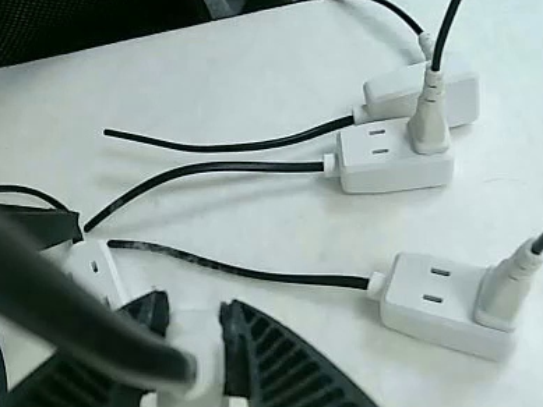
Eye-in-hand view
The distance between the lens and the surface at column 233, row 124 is 340 mm.
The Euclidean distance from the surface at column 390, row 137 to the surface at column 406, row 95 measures 20 mm.
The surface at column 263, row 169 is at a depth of 307 mm.
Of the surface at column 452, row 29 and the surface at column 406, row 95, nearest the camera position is the surface at column 406, row 95.
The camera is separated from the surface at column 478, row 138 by 304 mm.
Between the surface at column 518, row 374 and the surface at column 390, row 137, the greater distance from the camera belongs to the surface at column 390, row 137.
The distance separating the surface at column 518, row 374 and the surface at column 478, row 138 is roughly 115 mm.
